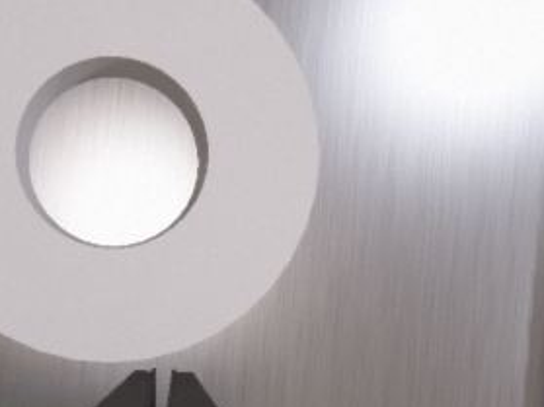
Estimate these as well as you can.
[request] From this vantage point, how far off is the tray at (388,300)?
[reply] Estimated at 15.4 cm.
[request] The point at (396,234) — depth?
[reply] About 15.5 cm from the camera.
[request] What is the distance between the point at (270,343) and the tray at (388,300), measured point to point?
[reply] Around 2.5 cm.
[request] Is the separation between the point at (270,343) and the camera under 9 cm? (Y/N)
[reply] N.
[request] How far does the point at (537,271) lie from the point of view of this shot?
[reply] The camera is 16.0 cm from the point at (537,271).
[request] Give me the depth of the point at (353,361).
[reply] Around 15.2 cm.
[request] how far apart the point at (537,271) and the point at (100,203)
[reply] Straight line: 8.9 cm.
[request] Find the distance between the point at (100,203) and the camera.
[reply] That's 14.3 cm.
